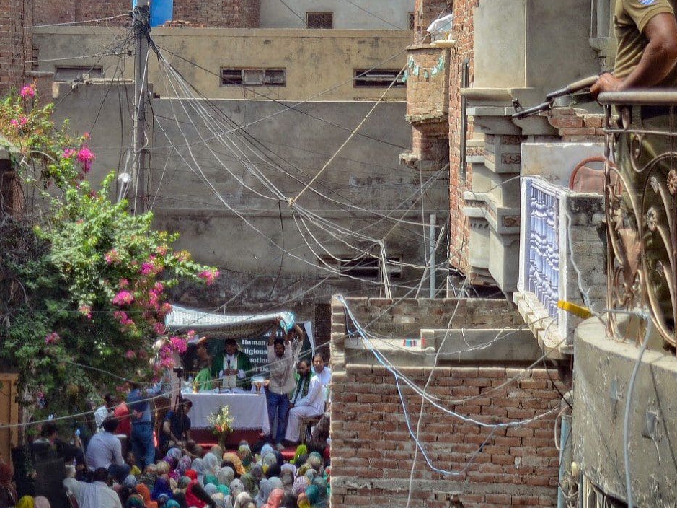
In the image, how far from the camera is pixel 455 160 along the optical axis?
15524mm

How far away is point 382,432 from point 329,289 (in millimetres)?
14862

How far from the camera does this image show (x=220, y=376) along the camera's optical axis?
74.1 ft

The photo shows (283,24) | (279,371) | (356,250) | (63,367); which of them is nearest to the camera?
(63,367)

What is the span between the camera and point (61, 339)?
648 inches

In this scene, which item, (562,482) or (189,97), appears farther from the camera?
(189,97)

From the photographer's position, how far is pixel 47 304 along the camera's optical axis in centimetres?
1643

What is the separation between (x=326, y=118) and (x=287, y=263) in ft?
8.96

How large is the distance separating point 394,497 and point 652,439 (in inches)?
231

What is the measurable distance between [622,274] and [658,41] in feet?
3.02

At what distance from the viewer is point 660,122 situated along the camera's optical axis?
16.2 ft

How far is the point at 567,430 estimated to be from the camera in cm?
976

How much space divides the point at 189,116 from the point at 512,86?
13.7 meters

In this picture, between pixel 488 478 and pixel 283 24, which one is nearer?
pixel 488 478

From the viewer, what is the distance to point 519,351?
1077 centimetres

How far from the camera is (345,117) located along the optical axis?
25546 millimetres

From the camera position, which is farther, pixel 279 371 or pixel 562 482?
pixel 279 371

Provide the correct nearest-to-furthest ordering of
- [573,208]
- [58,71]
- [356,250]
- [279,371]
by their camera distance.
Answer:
[573,208] < [279,371] < [356,250] < [58,71]

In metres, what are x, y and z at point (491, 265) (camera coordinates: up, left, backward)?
(-0.10, -1.42, -13.24)

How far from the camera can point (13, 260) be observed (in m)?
16.9

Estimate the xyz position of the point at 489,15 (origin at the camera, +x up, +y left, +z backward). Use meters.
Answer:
(2.11, -1.33, -12.56)

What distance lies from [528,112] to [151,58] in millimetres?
29397

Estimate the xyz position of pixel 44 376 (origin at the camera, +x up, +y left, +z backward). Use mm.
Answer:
(-1425, 3423, -16227)
